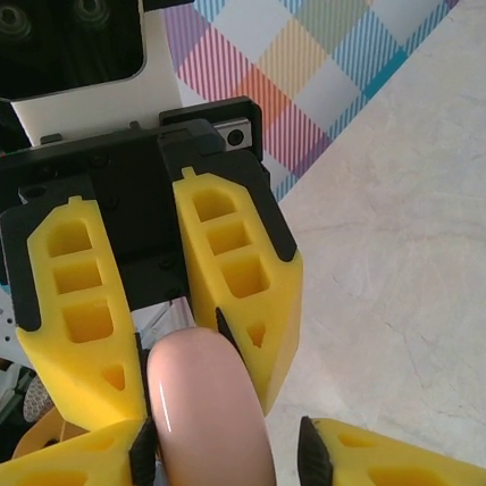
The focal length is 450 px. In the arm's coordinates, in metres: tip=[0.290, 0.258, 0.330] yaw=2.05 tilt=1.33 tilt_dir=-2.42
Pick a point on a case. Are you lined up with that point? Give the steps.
Case: pixel (207, 437)
Going straight down, the gripper lands at: (225, 442)
Gap right in the image ≈ 0.009 m (measured in the arm's xy plane; from this camera angle, the point appears left of the landing spot)
Gap up in the image ≈ -0.006 m
Image right, in the arm's axes = (cos(yaw), sin(yaw)) = (cos(2.05), sin(2.05)) = (-0.461, 0.887)
Image up, in the arm's axes = (-sin(yaw), cos(yaw)) = (-0.887, -0.461)
Move = gap right * image right + gap up * image up = 0.009 * (-0.461, 0.887) + (-0.006) * (-0.887, -0.461) = (0.001, 0.011) m
Target = tip + move = (0.290, 0.258) + (0.001, 0.011) = (0.291, 0.269) m
Distance to move = sqrt(0.001^2 + 0.011^2) = 0.011 m
Lined up (within 0.02 m)? 0.011 < 0.02, so yes
